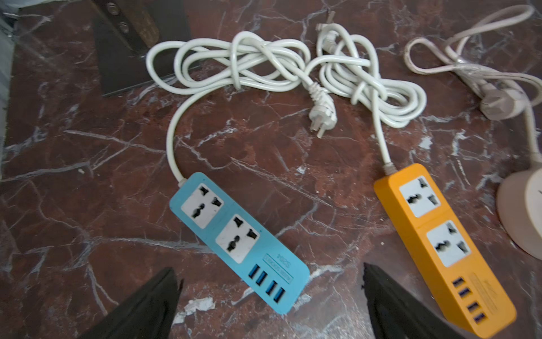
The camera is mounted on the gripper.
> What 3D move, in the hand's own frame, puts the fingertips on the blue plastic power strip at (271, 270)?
0.2 cm right, 7.9 cm down and 6.2 cm forward
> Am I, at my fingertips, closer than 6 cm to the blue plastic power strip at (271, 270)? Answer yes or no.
no
